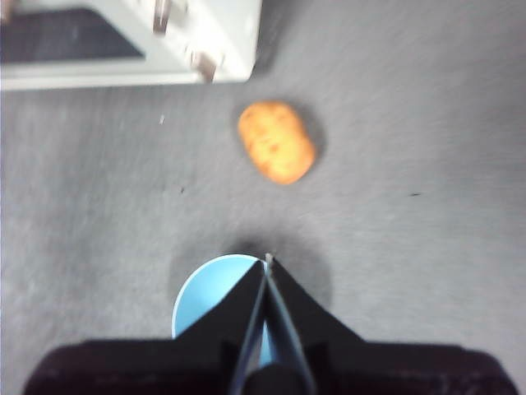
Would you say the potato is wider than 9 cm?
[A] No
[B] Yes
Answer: A
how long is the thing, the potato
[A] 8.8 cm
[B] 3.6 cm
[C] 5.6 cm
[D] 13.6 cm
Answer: A
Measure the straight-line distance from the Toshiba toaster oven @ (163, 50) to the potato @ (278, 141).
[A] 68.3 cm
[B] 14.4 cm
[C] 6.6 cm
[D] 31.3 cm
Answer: B
